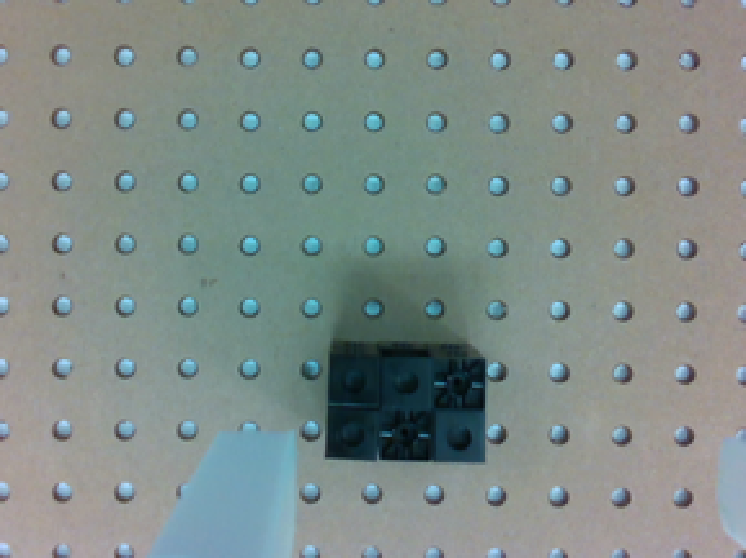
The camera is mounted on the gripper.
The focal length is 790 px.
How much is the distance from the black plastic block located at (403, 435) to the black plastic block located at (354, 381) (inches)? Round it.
about 1 inch

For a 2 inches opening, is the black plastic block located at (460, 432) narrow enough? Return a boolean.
true

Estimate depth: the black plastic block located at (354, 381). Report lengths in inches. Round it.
about 11 inches

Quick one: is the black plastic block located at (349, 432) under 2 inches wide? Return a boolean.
true

